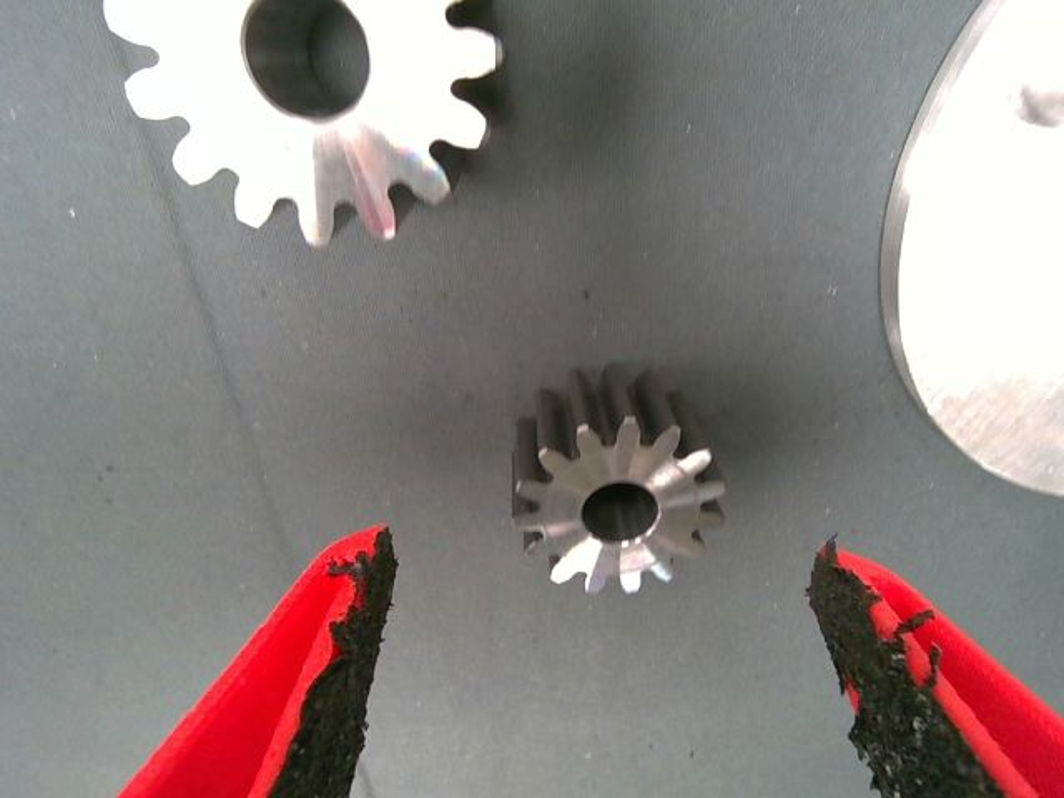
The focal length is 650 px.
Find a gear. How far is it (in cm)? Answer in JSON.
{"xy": [619, 486], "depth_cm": 13.7}
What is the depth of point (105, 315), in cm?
13.4
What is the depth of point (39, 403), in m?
0.144
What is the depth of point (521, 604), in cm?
17.7
